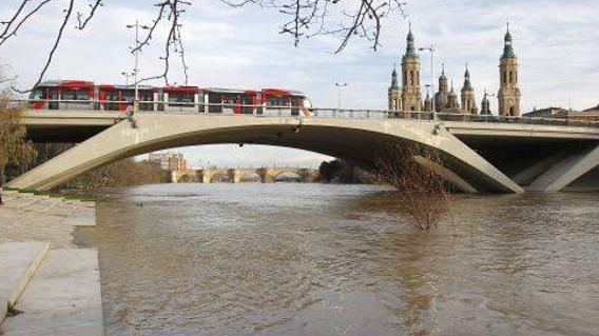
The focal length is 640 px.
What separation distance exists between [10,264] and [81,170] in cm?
3018

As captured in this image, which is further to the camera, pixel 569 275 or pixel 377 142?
pixel 377 142

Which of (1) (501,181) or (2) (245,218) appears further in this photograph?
(1) (501,181)

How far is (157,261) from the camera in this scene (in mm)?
12421

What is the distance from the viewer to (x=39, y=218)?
59.2 feet

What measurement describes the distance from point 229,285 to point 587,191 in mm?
58817

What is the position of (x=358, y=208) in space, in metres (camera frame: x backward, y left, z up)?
(-33.90, -3.11, -2.12)

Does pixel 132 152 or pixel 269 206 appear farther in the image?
pixel 132 152

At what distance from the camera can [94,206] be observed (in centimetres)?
3069

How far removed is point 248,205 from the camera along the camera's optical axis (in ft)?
121

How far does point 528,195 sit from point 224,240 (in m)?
35.4

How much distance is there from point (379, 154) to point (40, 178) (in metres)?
28.8

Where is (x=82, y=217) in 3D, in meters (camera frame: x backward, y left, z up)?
(-22.10, 7.35, -1.68)

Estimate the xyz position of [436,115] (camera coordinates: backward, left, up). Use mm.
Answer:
(-46630, -10028, 3869)

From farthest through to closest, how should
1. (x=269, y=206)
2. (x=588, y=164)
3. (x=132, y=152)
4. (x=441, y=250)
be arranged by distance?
(x=588, y=164), (x=132, y=152), (x=269, y=206), (x=441, y=250)

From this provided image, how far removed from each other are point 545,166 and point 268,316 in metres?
56.3

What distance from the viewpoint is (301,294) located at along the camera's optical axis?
30.0 ft

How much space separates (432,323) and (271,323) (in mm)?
1836

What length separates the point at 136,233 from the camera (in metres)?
18.6

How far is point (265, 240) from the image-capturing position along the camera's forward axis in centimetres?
1690

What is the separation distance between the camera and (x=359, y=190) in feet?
230

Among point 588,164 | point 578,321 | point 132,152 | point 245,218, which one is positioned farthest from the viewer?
point 588,164

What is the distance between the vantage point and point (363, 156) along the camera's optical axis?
5977cm
